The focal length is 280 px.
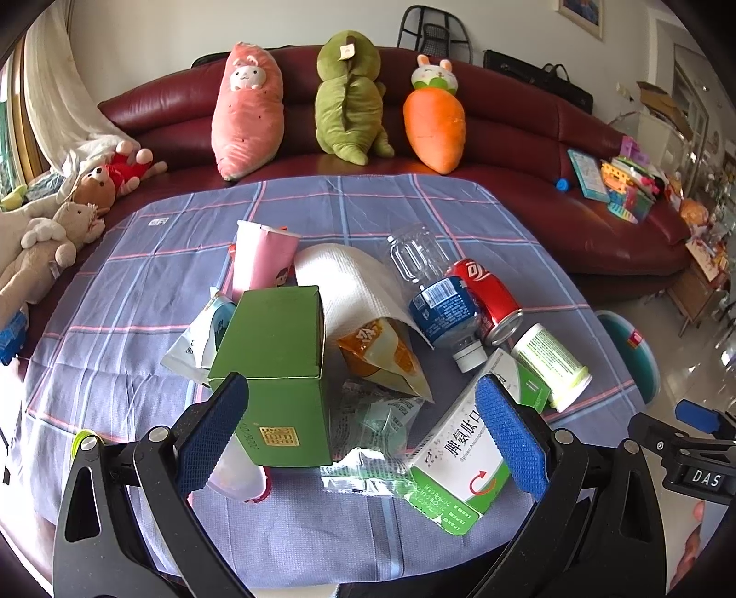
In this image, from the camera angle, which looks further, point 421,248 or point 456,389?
point 421,248

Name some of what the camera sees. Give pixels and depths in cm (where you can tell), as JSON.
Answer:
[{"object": "white-and-green medicine box", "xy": [465, 460], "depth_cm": 17.7}, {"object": "white-green jar", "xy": [552, 364], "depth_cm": 22.2}, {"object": "green carton", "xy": [276, 359], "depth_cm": 14.2}, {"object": "red can", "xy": [488, 299], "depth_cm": 27.3}, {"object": "pink cup", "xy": [262, 262], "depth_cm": 26.7}, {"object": "table", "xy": [115, 359]}]

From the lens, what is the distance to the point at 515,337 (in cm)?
30.0

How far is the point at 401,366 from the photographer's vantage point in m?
0.22

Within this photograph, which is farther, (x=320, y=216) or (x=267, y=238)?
(x=320, y=216)

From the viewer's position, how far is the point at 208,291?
330 millimetres

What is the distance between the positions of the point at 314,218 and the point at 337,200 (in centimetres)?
7.9

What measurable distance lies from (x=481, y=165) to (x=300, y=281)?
1029 mm

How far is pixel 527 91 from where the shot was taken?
880mm

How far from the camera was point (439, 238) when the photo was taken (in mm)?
435

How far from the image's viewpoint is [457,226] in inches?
18.47

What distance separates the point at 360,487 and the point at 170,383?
8.32 inches

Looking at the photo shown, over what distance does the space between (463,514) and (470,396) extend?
0.10 metres

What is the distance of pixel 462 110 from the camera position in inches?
32.94

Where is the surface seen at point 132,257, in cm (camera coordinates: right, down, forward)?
(-40.0, -7.3, 37.6)

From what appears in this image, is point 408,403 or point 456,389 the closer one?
point 408,403

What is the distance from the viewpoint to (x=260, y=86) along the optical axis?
0.72 m

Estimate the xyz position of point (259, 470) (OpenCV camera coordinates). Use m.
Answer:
(-0.077, 0.132, 0.178)
